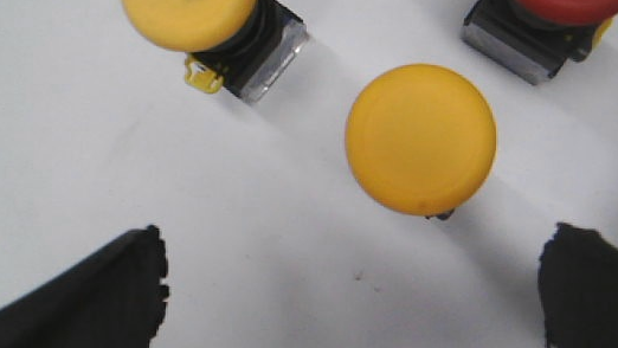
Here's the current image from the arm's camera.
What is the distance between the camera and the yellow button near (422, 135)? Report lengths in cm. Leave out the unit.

14.5

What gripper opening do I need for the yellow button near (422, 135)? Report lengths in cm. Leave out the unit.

3.7

